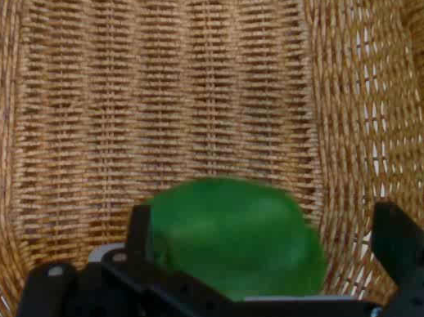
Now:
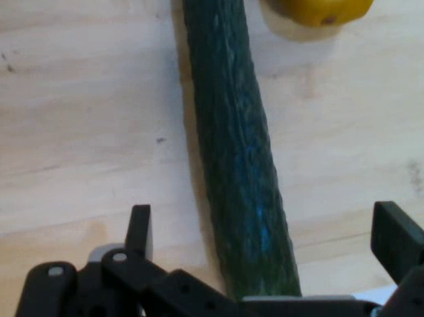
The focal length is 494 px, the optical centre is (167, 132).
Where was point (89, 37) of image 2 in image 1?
out of view
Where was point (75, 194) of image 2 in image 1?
out of view
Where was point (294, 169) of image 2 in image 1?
out of view
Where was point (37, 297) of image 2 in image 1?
on the gripper
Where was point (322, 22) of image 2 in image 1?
out of view
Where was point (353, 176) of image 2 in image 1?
out of view
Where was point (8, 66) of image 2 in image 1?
out of view
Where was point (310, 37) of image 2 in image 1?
out of view
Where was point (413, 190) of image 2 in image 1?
out of view
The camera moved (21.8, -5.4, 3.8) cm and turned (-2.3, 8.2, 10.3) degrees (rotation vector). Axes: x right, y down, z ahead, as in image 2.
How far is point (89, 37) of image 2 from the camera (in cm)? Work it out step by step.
In image 1: out of view, so can't triangulate
Depth by eye ≈ 30.3 cm
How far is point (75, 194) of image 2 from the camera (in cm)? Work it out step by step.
In image 1: out of view, so can't triangulate
Depth by eye ≈ 27.9 cm
